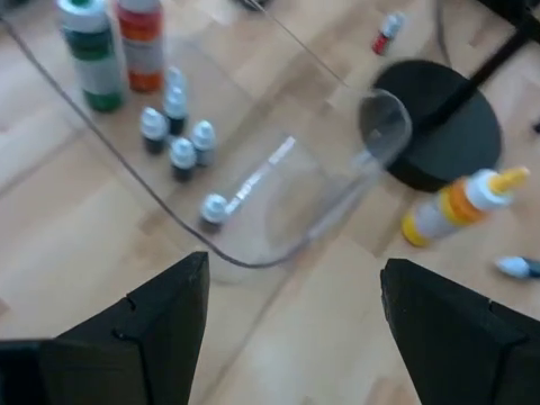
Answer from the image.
### Depth reading at pixel [428, 131], in millimeters? Tell me briefly.
The camera is 359 millimetres from pixel [428, 131].

### Report the point-to-point distance between pixel [248, 369] and pixel [215, 235]. In millimeters, please. Tell me briefly.
My estimate is 104 millimetres.

### I want to know how far pixel [314, 321] is from the camera. In millimeters, please. Tell me briefly.
It's 288 millimetres away.

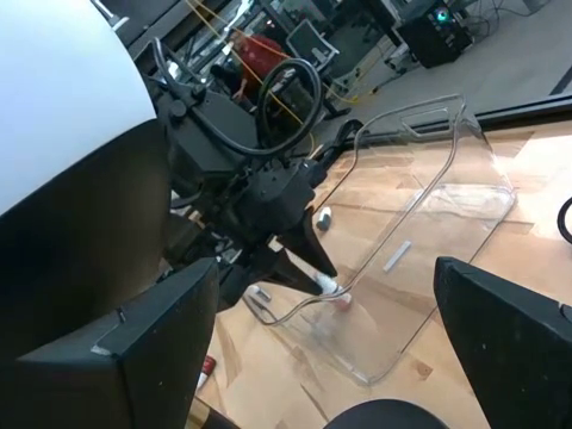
### Depth reading at pixel [387, 156], in millimeters? Tell me briefly.
The camera is 627 millimetres from pixel [387, 156].

### Report the point-to-point distance between pixel [30, 130] and pixel [507, 224]. In millimeters, please. Tell me briefly.
My estimate is 348 millimetres.

### I want to know how far pixel [507, 224] is from the camera. In millimeters, please. Tell me briefly.
It's 332 millimetres away.

